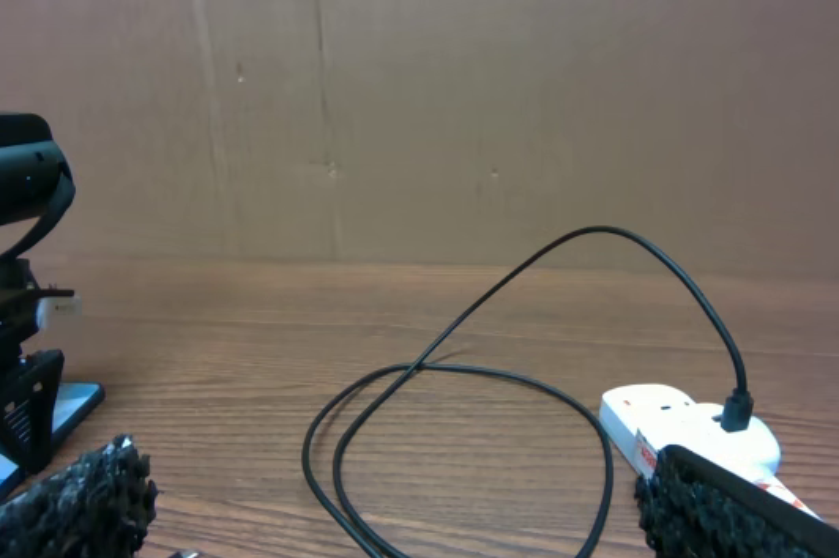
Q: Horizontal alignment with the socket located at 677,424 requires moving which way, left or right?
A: Looks like right.
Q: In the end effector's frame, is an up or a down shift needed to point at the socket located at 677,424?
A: Go down.
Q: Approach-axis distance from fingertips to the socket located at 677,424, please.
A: Estimated 17.1 centimeters.
